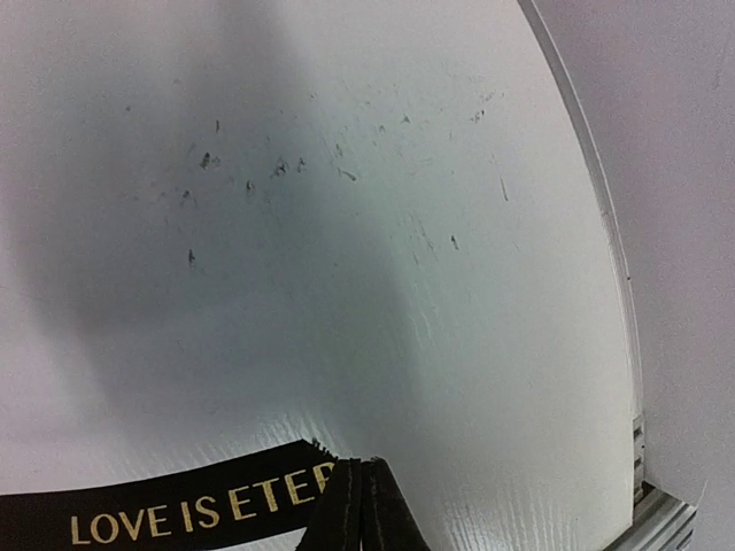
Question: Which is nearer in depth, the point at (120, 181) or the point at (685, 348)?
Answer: point at (120, 181)

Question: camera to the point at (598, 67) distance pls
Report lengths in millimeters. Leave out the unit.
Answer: 147

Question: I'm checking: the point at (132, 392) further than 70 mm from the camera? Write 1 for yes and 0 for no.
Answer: 1

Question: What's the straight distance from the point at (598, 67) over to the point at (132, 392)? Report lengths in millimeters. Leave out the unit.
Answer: 243

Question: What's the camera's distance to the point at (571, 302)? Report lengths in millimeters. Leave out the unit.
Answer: 163

